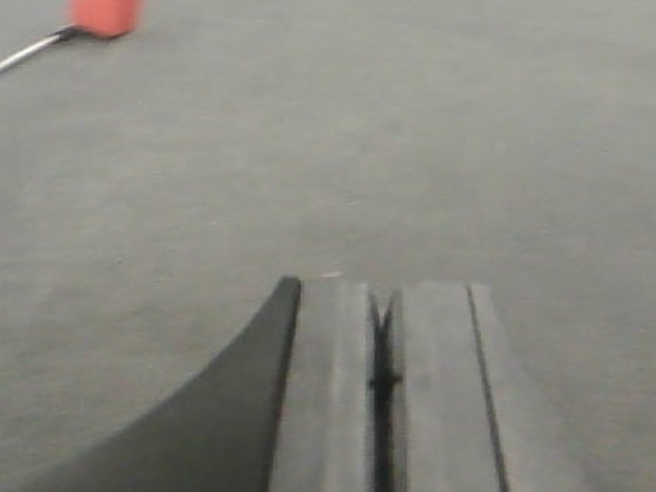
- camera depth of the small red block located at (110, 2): 23.0 inches
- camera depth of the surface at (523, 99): 20.9 inches
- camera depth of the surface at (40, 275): 14.2 inches
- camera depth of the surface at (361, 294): 4.4 inches
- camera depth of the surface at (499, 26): 25.6 inches
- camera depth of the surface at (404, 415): 3.6 inches
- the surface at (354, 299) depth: 4.4 inches
